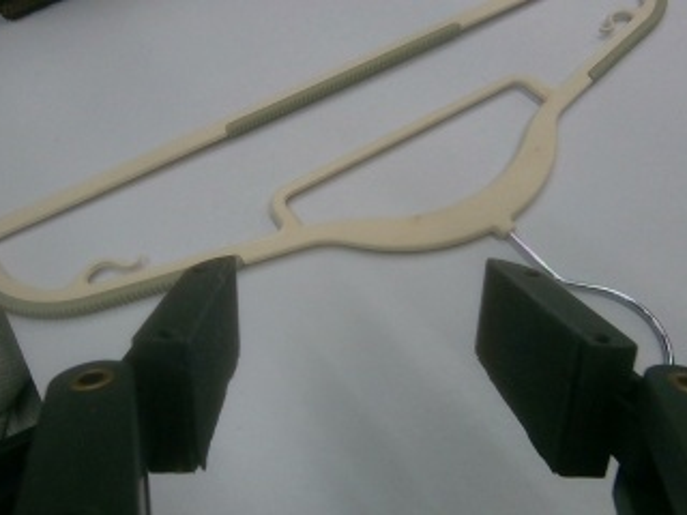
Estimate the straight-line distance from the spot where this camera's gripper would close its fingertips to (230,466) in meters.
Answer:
0.086

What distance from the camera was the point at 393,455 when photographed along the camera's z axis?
0.155 metres

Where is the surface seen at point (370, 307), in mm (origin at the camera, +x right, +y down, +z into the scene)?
(10, 20, 185)

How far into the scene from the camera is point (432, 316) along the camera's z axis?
182 mm

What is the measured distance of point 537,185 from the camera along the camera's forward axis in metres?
0.211

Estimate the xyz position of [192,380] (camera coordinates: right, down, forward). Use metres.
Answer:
(-0.023, 0.019, 0.071)

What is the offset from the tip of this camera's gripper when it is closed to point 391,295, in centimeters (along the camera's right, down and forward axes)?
(1.7, 0.8, 7.5)

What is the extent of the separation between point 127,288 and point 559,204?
0.618 ft

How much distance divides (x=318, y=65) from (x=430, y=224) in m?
0.127

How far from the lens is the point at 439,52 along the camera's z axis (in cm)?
27.1

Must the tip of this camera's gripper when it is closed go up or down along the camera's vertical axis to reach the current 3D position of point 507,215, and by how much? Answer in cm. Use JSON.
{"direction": "up", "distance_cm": 2.4}

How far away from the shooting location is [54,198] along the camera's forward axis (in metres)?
0.219

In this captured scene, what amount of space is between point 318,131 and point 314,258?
0.252 feet

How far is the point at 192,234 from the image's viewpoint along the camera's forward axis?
206 mm

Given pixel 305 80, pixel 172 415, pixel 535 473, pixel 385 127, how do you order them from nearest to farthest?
pixel 172 415 → pixel 535 473 → pixel 385 127 → pixel 305 80

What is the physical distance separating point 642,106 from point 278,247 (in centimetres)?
19.7

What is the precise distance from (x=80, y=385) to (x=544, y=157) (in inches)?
8.37

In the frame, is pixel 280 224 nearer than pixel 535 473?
No

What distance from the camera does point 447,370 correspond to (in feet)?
0.559

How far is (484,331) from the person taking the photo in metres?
0.108

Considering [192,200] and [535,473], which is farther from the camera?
[192,200]

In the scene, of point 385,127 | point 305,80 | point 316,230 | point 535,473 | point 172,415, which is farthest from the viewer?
point 305,80

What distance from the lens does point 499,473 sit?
0.152m

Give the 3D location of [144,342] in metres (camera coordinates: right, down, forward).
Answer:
(-0.030, 0.013, 0.069)

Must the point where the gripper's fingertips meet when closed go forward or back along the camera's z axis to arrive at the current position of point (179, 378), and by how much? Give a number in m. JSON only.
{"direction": "back", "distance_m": 0.043}

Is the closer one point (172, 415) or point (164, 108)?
point (172, 415)

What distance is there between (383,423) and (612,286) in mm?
106
